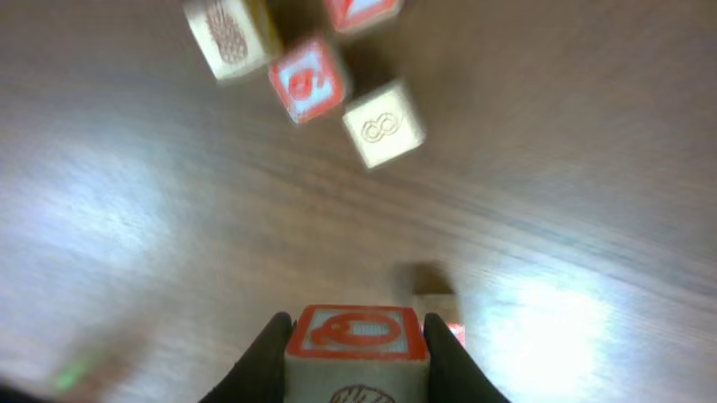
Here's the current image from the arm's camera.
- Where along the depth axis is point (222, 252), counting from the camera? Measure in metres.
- 0.256 m
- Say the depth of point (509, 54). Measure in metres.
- 0.182 m
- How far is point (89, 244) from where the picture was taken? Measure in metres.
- 0.274 m
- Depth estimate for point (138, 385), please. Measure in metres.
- 0.330 m
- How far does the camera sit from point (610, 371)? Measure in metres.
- 0.241 m
